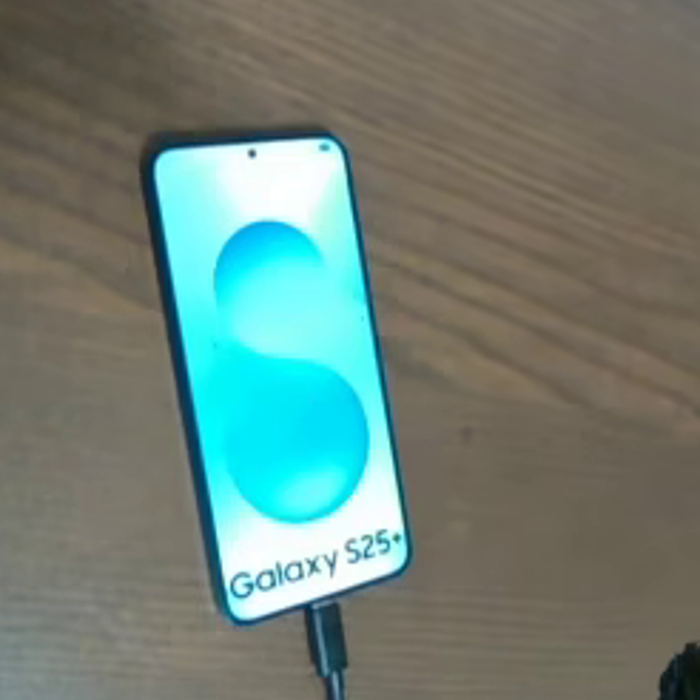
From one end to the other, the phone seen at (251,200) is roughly sixteen centimetres.
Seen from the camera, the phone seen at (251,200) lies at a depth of thirty-one centimetres.
